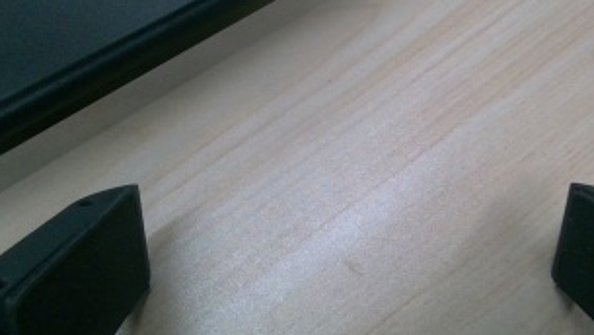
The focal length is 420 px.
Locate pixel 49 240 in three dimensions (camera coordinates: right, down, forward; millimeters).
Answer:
(-38, 11, 65)

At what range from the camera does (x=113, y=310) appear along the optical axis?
0.250ft

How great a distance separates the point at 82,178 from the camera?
0.107 metres

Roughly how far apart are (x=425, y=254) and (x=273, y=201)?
4.3 centimetres

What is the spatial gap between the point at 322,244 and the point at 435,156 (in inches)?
1.66

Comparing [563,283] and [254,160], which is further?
[254,160]

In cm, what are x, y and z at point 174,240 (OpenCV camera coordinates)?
(-3.1, 1.9, 10.8)

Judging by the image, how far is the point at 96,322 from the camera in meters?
0.071

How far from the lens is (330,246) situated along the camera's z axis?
4.49 inches

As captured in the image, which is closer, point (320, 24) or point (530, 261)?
point (530, 261)

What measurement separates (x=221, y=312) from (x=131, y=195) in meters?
0.040

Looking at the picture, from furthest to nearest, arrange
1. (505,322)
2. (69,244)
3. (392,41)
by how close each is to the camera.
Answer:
(392,41) → (505,322) → (69,244)

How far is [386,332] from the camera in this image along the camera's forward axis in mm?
104

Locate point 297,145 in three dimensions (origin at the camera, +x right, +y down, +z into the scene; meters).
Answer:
(0.000, -0.007, 0.127)

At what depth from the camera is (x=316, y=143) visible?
0.418 ft

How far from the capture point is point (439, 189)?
0.385 feet

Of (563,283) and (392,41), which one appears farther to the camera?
(392,41)

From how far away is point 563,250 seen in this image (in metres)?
0.089

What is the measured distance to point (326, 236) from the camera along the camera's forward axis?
0.115m

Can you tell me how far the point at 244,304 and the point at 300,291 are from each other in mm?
15

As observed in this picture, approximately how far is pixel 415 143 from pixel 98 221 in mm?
88

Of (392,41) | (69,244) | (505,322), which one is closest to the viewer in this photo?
(69,244)
